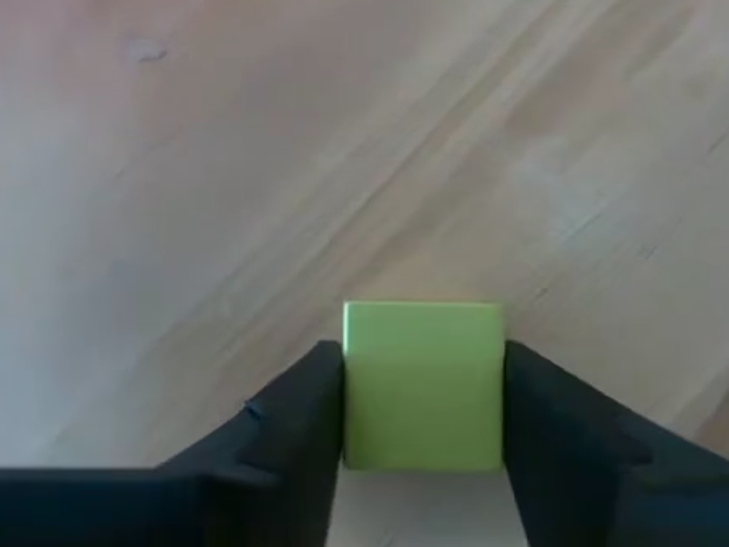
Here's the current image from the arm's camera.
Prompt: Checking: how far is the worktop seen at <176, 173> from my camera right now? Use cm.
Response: 11.1

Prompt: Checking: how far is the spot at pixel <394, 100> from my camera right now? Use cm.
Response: 10.9

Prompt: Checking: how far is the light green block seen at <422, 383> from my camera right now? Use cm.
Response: 9.5

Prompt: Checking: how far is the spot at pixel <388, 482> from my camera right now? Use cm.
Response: 11.0

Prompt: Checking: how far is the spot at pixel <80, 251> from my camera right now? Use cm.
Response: 11.2

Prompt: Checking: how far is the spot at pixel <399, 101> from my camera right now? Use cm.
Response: 10.9

